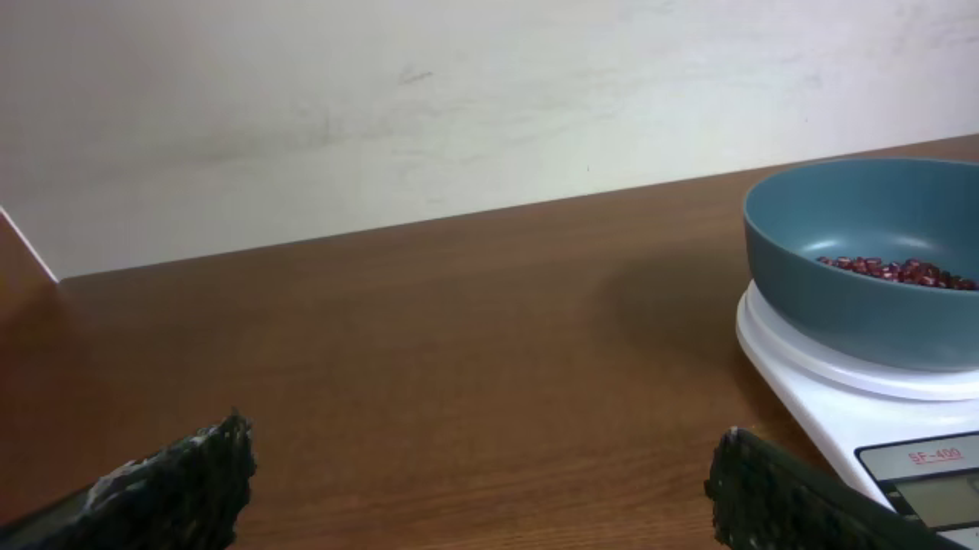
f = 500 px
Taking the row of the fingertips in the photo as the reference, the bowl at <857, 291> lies above it.
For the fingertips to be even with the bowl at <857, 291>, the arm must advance 13.6 centimetres.
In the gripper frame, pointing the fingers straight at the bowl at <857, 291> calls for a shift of 17.5 centimetres right and 3.7 centimetres down.
